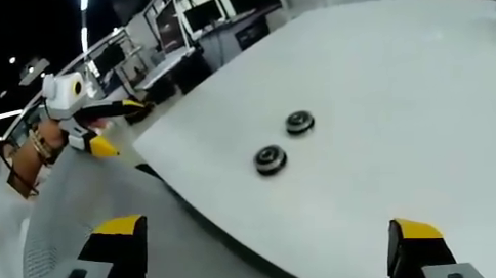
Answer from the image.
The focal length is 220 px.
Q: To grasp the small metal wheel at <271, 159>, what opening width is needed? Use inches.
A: approx. 1.7 inches
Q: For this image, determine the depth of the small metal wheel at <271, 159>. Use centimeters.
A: approx. 26.9 centimeters
